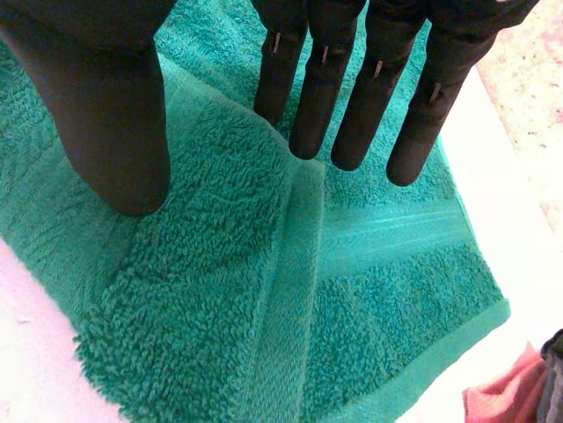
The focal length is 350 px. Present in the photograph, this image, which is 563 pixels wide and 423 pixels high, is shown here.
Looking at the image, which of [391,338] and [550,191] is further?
[550,191]

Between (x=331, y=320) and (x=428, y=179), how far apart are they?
154mm

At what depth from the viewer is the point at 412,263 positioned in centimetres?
20.0

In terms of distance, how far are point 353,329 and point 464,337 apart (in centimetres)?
10.0

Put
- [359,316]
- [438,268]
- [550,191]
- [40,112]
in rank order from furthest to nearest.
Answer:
[550,191] → [438,268] → [359,316] → [40,112]

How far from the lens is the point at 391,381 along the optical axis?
6.05 inches

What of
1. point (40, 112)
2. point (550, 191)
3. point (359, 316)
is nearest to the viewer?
point (40, 112)

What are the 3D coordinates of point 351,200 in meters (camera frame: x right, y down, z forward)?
(0.038, -0.004, 0.182)

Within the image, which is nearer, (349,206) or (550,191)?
(349,206)

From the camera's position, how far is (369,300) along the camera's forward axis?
0.164 m

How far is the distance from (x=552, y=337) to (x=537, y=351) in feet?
0.104

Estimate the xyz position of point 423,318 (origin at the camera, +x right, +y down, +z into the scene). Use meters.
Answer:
(0.079, 0.060, 0.187)

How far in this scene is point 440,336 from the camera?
0.191 m

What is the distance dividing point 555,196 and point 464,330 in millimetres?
359

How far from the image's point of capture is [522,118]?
47.1 centimetres

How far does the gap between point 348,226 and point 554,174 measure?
429 millimetres

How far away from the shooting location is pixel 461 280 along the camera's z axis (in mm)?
229

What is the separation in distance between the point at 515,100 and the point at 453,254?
0.367 m

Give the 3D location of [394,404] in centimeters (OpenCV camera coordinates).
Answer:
(5.1, 8.6, 15.1)

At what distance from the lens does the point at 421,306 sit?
19.1 cm

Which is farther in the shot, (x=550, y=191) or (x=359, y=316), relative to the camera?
(x=550, y=191)

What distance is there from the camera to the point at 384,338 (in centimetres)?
16.1

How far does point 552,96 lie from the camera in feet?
1.460
